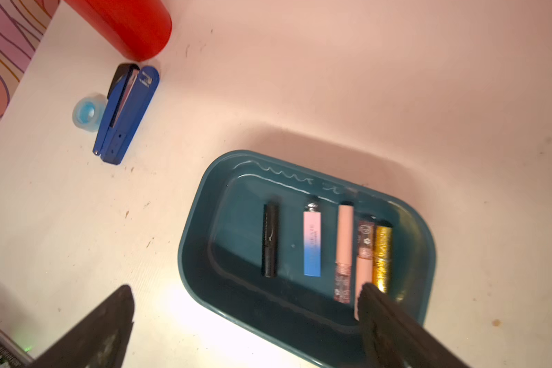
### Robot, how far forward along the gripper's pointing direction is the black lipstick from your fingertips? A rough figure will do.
About 17 centimetres

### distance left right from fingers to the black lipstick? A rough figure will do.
Right by 2 centimetres

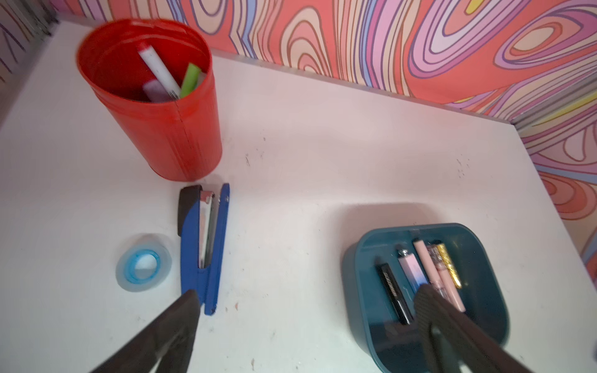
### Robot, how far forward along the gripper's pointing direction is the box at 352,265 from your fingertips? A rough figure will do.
About 14 centimetres

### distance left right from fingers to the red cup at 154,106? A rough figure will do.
Left by 12 centimetres

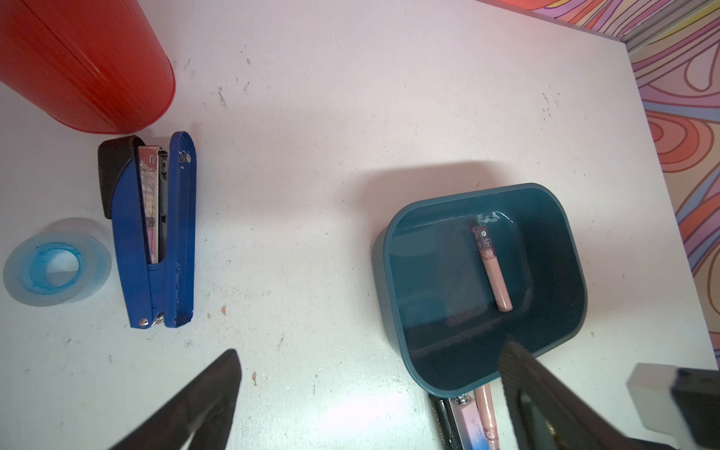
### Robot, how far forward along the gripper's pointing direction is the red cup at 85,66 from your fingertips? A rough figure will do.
About 13 centimetres

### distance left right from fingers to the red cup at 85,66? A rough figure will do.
Left by 18 centimetres

